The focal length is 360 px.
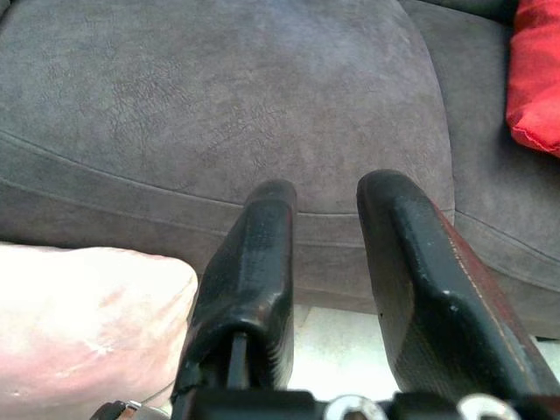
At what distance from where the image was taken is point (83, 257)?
13.26 inches

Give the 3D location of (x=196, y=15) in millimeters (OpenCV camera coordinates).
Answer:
(-85, -188, 359)

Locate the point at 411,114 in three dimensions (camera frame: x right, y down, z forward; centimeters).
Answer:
(14.8, -9.6, 39.6)

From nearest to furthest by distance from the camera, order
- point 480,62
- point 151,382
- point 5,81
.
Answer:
point 5,81
point 151,382
point 480,62

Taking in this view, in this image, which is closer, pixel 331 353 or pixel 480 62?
pixel 480 62

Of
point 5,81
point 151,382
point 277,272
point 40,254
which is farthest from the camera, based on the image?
point 151,382

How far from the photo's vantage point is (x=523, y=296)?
0.45 meters

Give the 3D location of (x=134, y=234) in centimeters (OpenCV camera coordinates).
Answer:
(-14.5, 3.5, 34.8)

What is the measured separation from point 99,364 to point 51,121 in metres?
0.23

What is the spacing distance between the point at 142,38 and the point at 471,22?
56.5cm

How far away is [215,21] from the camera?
36.0 centimetres

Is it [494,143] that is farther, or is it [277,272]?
[494,143]

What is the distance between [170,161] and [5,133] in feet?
0.42

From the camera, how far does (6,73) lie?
285 mm

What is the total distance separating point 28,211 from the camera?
0.32 m

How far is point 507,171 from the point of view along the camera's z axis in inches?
16.30

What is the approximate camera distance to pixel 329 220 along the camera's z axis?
352mm

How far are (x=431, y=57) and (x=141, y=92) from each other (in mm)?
409

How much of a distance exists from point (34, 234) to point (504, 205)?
503mm

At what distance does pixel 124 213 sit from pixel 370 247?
0.29m

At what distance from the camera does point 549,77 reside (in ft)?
1.32

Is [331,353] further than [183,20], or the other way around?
[331,353]

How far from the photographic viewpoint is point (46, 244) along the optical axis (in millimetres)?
356
